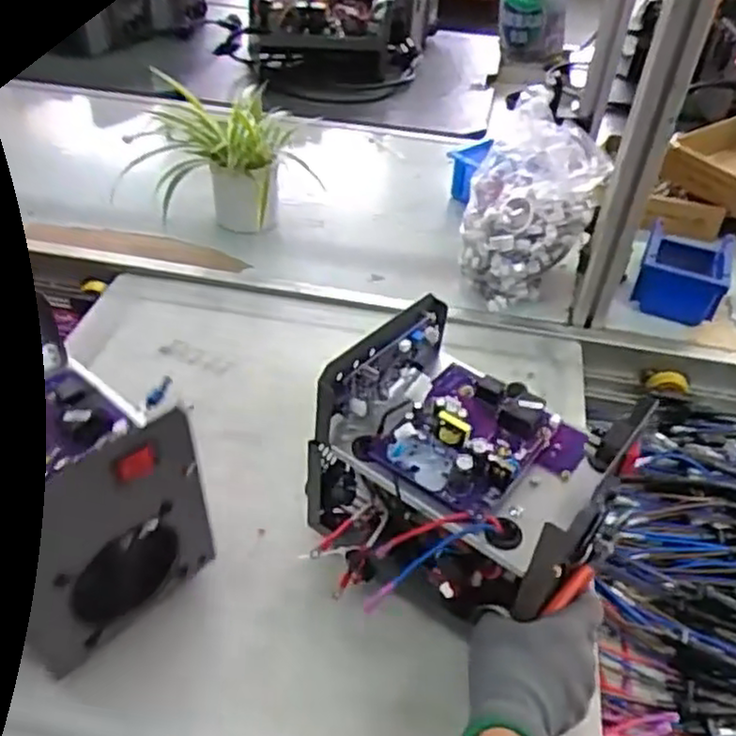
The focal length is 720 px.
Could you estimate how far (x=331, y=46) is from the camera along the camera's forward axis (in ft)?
5.365

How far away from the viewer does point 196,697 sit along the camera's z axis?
551 millimetres

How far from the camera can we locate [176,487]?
1.774 feet

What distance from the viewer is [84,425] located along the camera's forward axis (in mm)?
546

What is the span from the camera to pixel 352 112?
57.50 inches

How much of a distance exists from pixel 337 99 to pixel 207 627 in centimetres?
116.7

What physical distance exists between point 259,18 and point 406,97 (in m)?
0.424

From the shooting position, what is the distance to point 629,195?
0.822 meters

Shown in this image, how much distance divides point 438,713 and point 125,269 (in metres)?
0.716

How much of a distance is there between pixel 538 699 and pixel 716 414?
53.0cm

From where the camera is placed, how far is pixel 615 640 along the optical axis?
2.250ft

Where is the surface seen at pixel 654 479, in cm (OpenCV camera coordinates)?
(31.1, 12.1, 77.9)

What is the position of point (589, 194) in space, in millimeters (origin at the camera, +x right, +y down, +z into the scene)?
(277, -217, 898)

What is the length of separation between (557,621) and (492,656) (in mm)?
59

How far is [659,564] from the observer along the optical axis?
722 millimetres

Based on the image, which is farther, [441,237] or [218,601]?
[441,237]

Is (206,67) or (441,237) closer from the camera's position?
(441,237)

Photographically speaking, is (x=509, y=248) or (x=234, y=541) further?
(x=509, y=248)

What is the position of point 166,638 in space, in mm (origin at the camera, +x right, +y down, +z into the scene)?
(-163, 219, 580)

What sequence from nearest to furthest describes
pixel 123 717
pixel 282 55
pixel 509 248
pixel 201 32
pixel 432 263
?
pixel 123 717
pixel 509 248
pixel 432 263
pixel 282 55
pixel 201 32

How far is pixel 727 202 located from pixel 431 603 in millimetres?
793

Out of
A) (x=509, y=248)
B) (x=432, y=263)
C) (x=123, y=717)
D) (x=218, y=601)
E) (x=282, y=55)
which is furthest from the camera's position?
(x=282, y=55)

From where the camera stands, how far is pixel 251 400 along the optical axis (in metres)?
0.830
